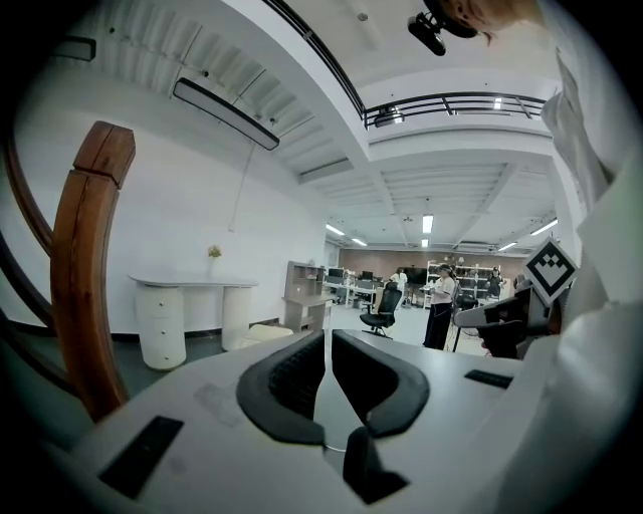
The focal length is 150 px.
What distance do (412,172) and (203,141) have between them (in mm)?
2821

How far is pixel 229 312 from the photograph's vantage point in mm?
1248

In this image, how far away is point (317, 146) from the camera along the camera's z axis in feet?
5.799

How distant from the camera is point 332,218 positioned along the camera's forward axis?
4.461 metres

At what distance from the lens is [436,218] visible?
3.262 meters

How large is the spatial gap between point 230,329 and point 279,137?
229.5 centimetres

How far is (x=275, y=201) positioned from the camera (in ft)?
6.996

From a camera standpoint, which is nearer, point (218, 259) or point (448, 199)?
point (218, 259)

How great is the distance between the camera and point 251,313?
1868 millimetres

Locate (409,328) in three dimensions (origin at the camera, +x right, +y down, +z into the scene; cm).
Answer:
(194.2, 167.1, 299.1)

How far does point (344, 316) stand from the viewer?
12.335ft

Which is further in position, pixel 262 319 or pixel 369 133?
pixel 262 319

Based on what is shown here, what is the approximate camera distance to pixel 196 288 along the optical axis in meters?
1.303

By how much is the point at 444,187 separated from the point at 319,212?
239.7 centimetres

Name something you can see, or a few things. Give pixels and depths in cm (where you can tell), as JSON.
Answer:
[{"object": "dressing table", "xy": [162, 321]}, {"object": "stool", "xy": [263, 332], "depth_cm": 108.0}]

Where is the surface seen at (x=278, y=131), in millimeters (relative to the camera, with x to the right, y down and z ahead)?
(-555, -1536, 1514)

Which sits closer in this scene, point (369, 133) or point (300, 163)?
point (369, 133)

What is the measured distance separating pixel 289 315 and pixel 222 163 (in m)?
2.301
